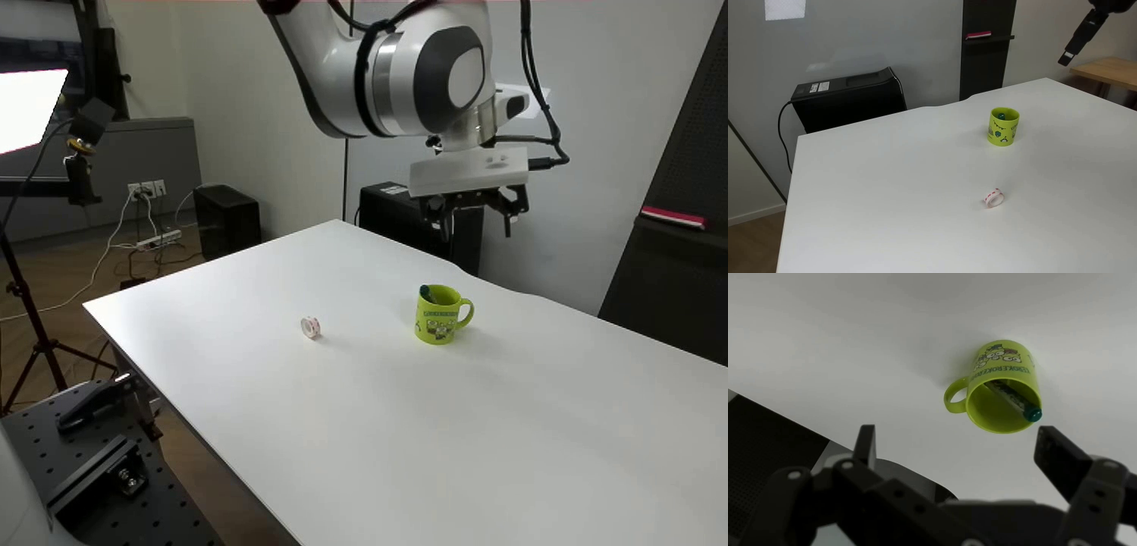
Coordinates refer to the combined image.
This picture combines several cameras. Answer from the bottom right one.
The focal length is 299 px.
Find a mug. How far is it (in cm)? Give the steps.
Location: (1002, 359)
Opposite edges: (979, 426), (1022, 345)
Size in pixels = sqrt((1022 - 979)^2 + (426 - 345)^2) = 92 px
Physical size ≈ 12.0 cm
Distance = focal length * physical size / size in pixels = 299 * 12.0 / 92 = 39.0 cm
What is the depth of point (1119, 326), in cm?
35.3
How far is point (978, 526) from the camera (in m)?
0.085
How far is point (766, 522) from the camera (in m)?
0.086
